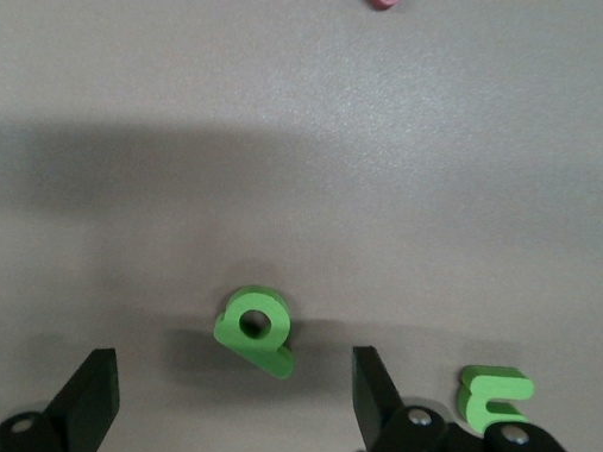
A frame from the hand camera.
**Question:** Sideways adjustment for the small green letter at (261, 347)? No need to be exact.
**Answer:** Right by 0.01 meters.

